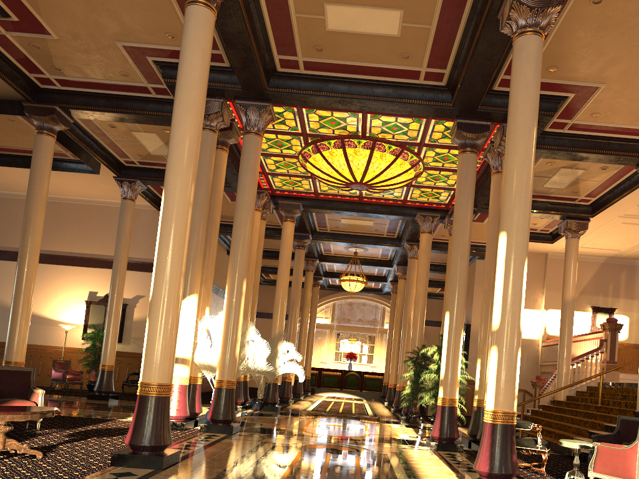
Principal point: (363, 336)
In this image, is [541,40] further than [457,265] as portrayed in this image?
No

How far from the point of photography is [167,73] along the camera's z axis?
9.28 metres

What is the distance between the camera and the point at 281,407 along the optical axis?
16.6 meters

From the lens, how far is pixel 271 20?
7881mm

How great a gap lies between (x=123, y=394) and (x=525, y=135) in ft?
48.0

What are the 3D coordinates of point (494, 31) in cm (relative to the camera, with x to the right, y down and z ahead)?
(171, -407, 725)

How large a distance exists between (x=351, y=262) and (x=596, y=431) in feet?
48.9

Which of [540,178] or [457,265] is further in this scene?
[540,178]

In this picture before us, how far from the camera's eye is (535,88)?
6.34 m

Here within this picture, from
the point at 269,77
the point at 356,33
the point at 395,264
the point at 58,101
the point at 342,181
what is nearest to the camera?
the point at 356,33

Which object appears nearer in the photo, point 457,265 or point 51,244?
point 457,265

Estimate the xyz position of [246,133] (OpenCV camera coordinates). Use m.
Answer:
(-2.14, -3.64, 9.75)

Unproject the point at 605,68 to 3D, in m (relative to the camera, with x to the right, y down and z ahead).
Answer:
(3.70, -4.14, 8.38)

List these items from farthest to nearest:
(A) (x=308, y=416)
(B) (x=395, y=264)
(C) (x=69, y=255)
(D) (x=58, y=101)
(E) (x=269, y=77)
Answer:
(B) (x=395, y=264), (C) (x=69, y=255), (A) (x=308, y=416), (D) (x=58, y=101), (E) (x=269, y=77)

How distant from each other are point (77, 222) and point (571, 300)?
51.8ft

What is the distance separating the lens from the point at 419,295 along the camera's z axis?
15264 mm

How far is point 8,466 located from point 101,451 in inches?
51.5

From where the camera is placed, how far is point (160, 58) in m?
9.09

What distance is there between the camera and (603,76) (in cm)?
860

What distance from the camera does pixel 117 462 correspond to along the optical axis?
5.84 metres

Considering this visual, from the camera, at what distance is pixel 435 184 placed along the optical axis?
13893 mm

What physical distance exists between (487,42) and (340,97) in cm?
280

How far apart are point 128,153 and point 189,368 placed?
276 inches
